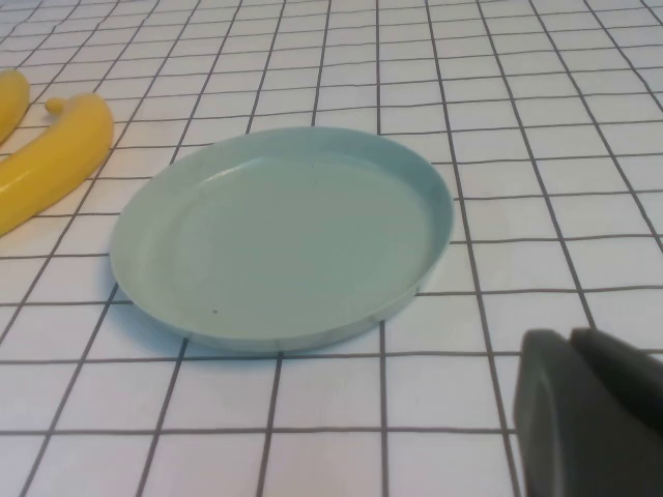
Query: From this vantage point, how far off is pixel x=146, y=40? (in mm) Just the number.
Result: 609
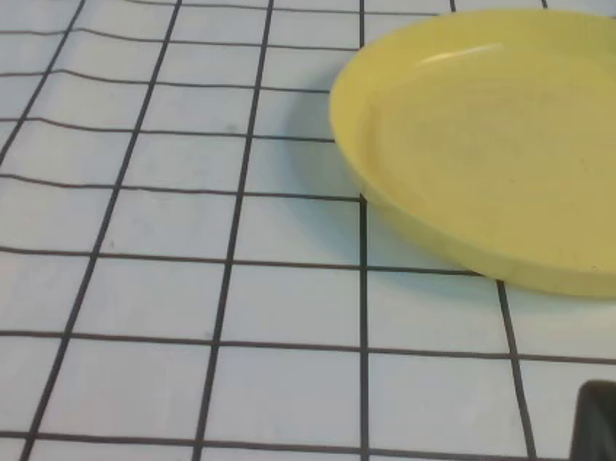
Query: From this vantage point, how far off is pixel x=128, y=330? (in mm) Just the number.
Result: 284
